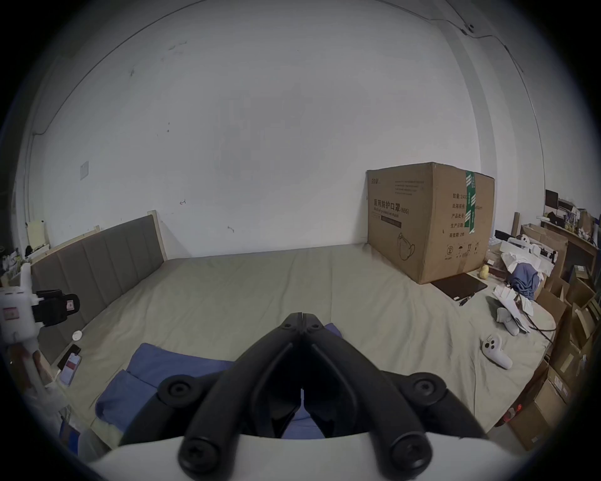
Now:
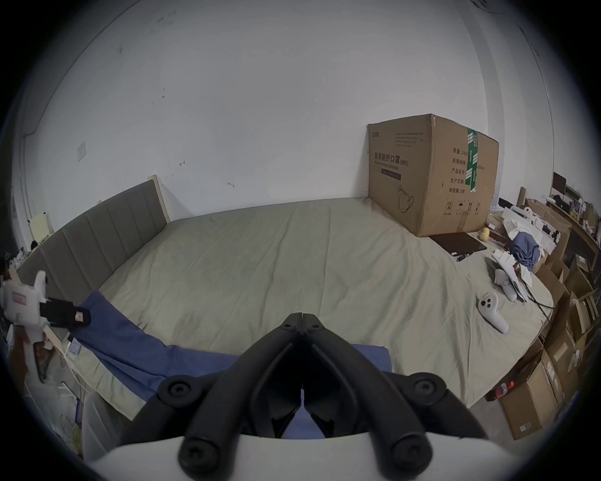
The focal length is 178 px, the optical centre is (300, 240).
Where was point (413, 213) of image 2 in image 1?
[415, 261]
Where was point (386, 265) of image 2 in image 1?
[391, 318]
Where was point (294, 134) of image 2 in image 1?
[296, 181]
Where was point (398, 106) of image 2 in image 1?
[395, 150]
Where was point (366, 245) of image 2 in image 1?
[369, 298]
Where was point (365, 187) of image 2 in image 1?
[364, 233]
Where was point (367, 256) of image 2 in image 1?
[371, 310]
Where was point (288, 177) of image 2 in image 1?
[288, 223]
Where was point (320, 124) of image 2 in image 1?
[321, 171]
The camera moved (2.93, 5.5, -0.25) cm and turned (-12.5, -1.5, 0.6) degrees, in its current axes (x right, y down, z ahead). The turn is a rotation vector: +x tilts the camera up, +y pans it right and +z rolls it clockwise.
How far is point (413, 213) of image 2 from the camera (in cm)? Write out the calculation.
Same point in image 1: (415, 261)
Lens distortion: too large to triangulate
Estimated depth ~ 65.9 cm
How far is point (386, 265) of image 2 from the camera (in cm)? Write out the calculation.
Same point in image 1: (391, 318)
Lens distortion: too large to triangulate
Estimated depth ~ 50.5 cm
